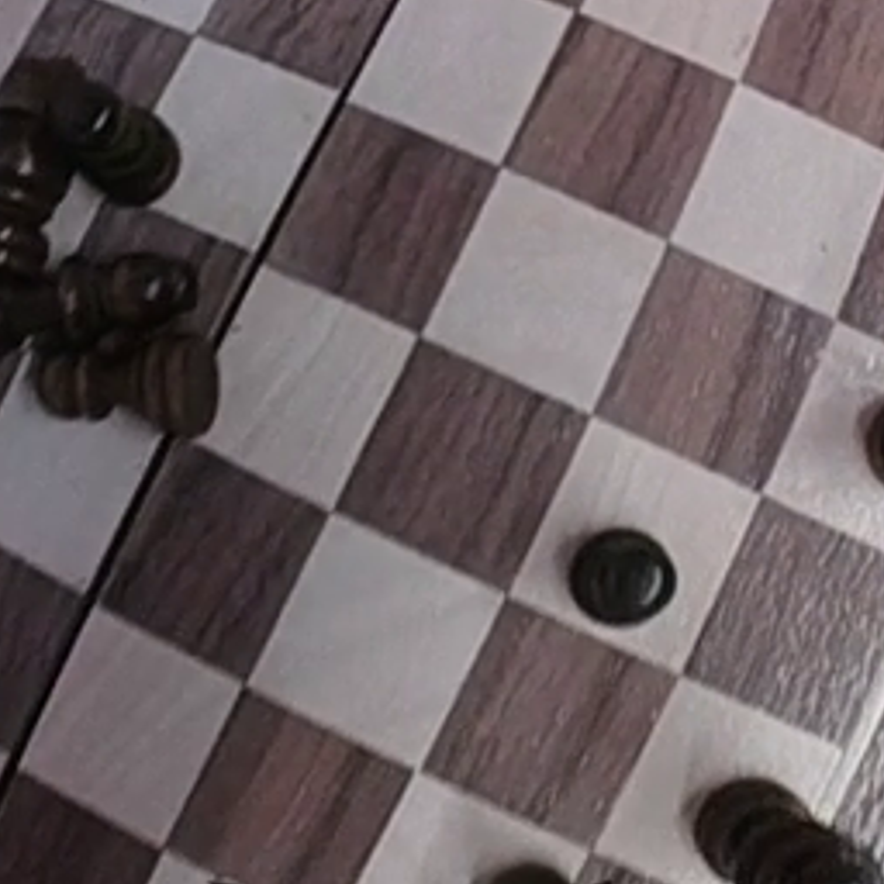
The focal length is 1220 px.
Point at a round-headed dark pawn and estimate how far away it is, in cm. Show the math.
Location: (616, 574)
Endpoints: (571, 578), (675, 578)
Apparent size = 675 - 571 = 104 px
True size ≈ 1.6 cm
Distance from the camera = focal length * true size / apparent size = 1220 * 1.6 / 104 = 18.8 cm
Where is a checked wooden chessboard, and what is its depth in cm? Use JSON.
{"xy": [623, 132], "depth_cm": 19.5}
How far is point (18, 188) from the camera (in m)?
0.189
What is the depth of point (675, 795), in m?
0.176
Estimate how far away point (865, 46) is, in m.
0.195
